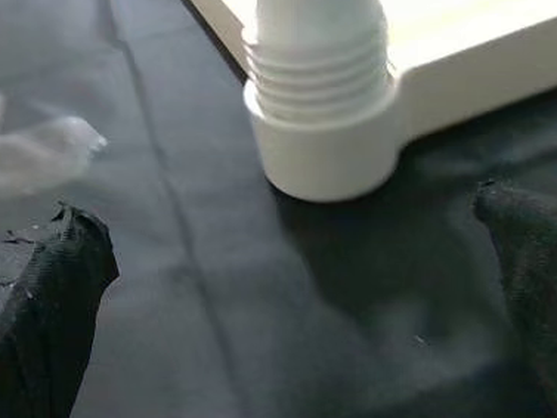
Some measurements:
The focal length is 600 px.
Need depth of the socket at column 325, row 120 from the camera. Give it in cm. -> It's about 19.1 cm away.
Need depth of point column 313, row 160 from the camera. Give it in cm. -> It's about 19.9 cm away.
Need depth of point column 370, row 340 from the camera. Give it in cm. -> It's about 17.1 cm away.
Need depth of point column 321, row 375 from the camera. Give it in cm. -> It's about 16.5 cm away.
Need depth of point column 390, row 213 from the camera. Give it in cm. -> It's about 20.6 cm away.
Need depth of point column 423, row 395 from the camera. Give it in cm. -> It's about 15.8 cm away.
